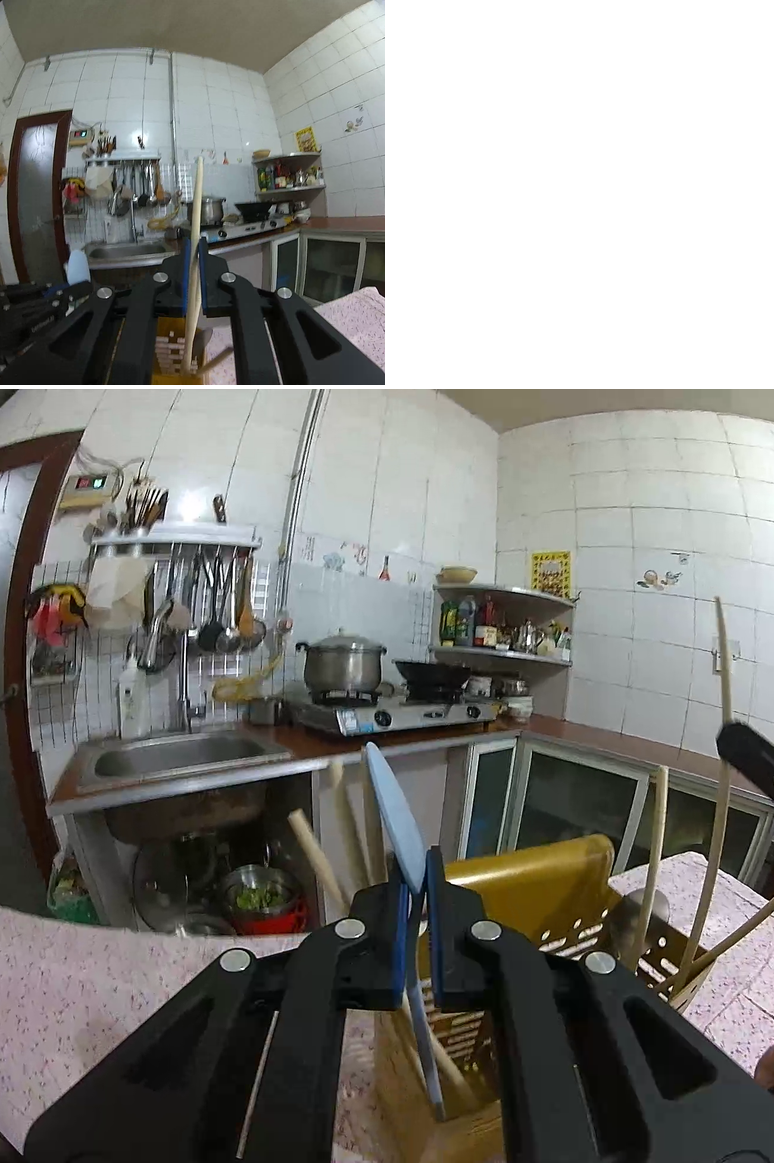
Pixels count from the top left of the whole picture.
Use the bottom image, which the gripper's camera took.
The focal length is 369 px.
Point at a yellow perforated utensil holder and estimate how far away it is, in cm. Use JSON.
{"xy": [530, 866], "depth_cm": 15.1}
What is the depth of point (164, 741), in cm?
85.6
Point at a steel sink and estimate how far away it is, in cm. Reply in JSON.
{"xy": [179, 752], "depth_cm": 82.8}
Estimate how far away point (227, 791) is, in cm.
75.7
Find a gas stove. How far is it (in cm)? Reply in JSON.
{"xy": [393, 714], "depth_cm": 103.9}
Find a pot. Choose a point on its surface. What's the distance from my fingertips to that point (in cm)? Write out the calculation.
Where the fingertips would meet: at (415, 864), depth ≈ 13.1 cm
Pot: at (346, 663), depth ≈ 102.7 cm
Ahead = object depth - fingertip depth = 102.7 - 13.1 = 89.6 cm
Right of the fingertips ≈ -20.5 cm
Down from the fingertips ≈ -34.0 cm
Distance = √(ahead² + right² + down²) = √(89.6² + (-20.5)² + (-34.0)²) = 98.0 cm
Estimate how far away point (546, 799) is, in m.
1.411
